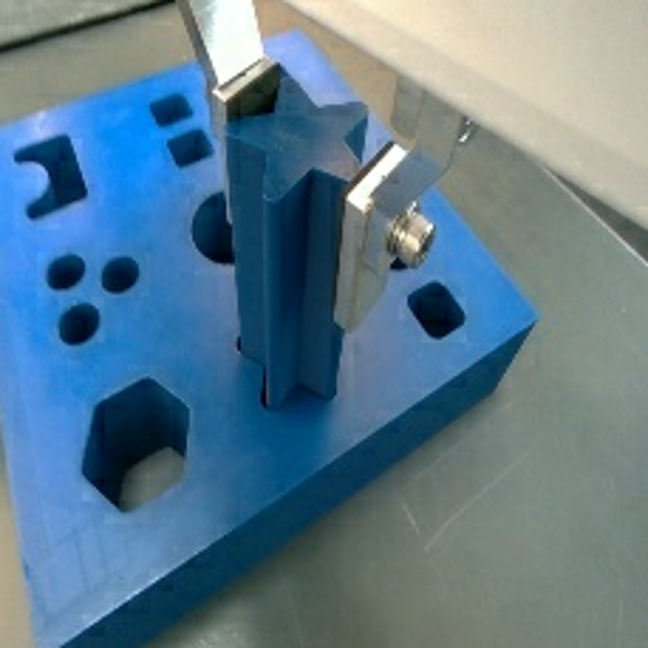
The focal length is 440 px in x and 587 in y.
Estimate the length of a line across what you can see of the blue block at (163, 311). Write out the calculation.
True size ≈ 24.2 cm
Opposite edges: (26, 120), (312, 517)
Apparent size = sqrt((312 - 26)^2 + (517 - 120)^2) = 489 px
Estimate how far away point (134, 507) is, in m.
0.209
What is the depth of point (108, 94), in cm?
28.2
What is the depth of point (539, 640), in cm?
19.2
